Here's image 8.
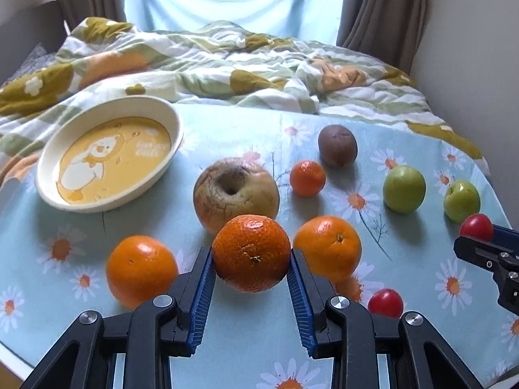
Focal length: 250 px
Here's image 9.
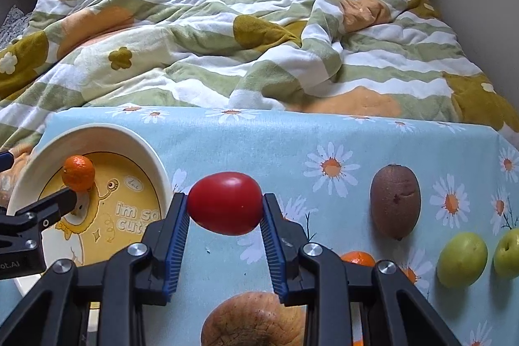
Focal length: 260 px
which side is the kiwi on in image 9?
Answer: right
